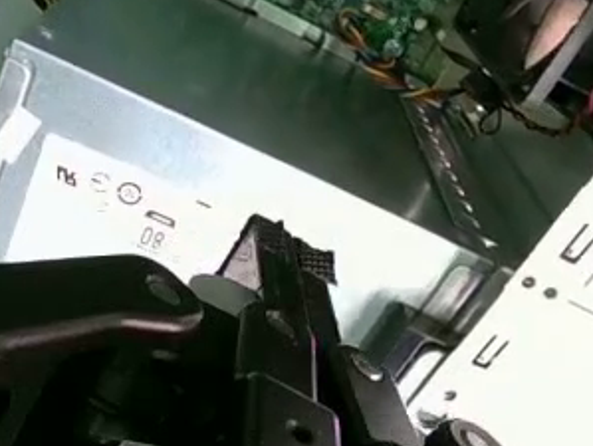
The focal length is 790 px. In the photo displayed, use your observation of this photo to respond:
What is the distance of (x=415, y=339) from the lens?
22.1 cm

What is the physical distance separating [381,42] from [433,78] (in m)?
0.03

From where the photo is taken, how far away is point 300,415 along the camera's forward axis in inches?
3.69

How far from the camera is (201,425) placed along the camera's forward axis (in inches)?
4.09

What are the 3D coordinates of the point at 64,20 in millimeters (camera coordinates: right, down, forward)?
(-64, -55, 219)

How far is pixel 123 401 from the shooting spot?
4.08 inches

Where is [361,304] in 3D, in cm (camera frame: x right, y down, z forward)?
(1.8, 2.4, 22.5)

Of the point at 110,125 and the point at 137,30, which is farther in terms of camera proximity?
the point at 137,30

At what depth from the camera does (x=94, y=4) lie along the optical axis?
9.68 inches

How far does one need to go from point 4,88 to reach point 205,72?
65 mm

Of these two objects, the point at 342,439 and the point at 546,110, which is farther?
the point at 546,110

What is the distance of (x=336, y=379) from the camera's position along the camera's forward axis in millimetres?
121

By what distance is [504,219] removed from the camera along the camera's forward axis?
0.821ft

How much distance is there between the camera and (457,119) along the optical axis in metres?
0.33

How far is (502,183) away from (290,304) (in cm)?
15.9

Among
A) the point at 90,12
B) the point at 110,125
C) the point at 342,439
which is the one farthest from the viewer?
the point at 90,12

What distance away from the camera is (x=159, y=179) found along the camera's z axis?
207mm

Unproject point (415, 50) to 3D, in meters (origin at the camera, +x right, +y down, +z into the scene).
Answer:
(0.048, -0.069, 0.335)

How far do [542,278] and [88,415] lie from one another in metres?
0.14

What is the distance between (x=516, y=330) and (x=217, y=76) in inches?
4.48

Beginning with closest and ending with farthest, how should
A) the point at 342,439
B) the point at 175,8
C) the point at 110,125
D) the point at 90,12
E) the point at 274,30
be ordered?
the point at 342,439
the point at 110,125
the point at 90,12
the point at 175,8
the point at 274,30

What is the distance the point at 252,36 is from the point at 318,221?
123 mm

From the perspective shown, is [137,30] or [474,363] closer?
[474,363]
